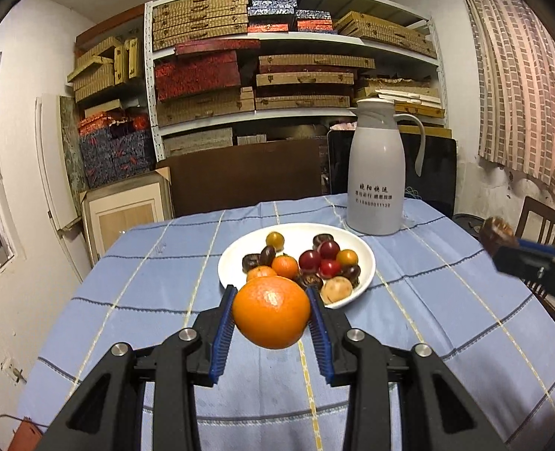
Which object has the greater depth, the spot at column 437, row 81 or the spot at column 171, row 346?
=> The spot at column 437, row 81
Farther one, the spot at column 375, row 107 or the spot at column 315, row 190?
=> The spot at column 315, row 190
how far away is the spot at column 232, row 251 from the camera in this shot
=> 0.415 meters
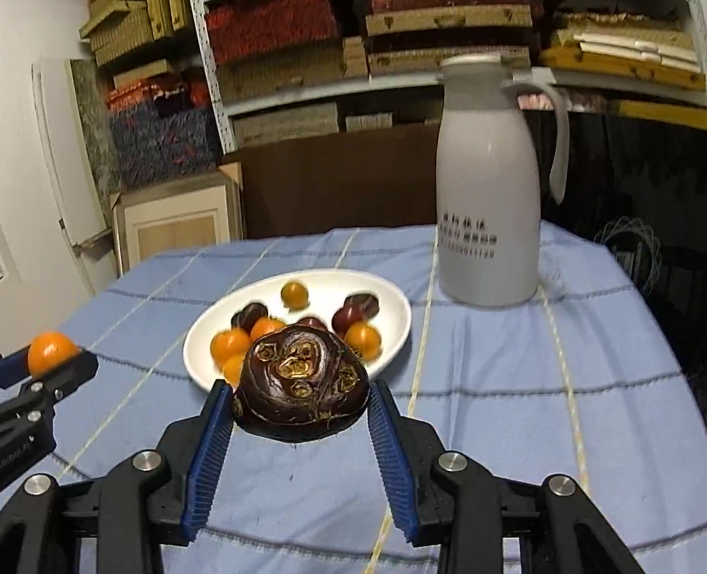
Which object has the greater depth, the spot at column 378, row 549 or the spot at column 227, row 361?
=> The spot at column 227, row 361
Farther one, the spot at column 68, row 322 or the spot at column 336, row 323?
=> The spot at column 68, row 322
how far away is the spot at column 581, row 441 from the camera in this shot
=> 0.259 meters
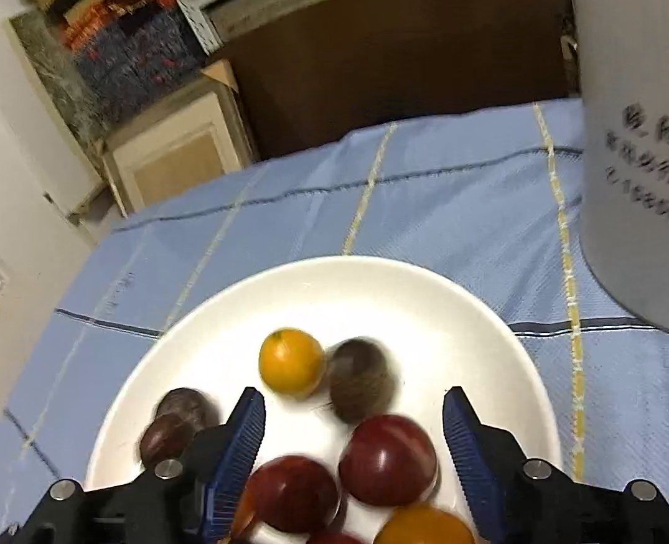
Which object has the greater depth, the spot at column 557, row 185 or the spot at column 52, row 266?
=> The spot at column 52, row 266
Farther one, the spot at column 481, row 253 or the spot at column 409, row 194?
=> The spot at column 409, row 194
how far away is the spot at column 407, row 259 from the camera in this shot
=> 0.255 meters
